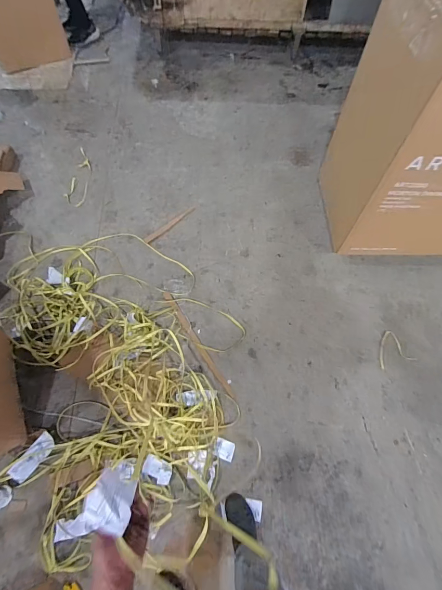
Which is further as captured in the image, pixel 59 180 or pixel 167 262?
pixel 59 180

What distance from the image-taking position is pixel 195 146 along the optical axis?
2.217 meters

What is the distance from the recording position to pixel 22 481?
1298mm

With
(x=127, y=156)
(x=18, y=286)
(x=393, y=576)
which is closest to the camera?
(x=393, y=576)

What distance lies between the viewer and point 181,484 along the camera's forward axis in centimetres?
129.7

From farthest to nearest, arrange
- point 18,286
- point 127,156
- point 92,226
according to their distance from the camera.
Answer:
point 127,156
point 92,226
point 18,286

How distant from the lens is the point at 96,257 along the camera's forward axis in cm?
177.6

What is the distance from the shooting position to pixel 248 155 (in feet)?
7.288

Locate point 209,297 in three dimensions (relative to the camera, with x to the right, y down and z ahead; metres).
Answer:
(-0.065, 0.013, 1.708)

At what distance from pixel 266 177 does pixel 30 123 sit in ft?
5.737

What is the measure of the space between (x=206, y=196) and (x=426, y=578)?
210.7 cm

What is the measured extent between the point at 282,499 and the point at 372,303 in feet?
3.565

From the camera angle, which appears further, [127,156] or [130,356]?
[127,156]

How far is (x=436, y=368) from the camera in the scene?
61.88 inches

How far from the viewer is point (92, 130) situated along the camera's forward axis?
7.226ft

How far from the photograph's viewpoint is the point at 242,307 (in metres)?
1.681

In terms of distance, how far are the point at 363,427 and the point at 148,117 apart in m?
2.474

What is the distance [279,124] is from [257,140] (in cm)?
26.8

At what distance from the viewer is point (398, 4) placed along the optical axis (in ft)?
3.448

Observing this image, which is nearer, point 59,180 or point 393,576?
point 393,576

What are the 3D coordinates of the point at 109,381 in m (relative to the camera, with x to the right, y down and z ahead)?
(-0.523, 0.406, 1.432)

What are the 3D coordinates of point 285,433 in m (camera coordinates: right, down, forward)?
(0.291, 0.626, 1.384)

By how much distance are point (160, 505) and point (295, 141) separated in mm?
2418
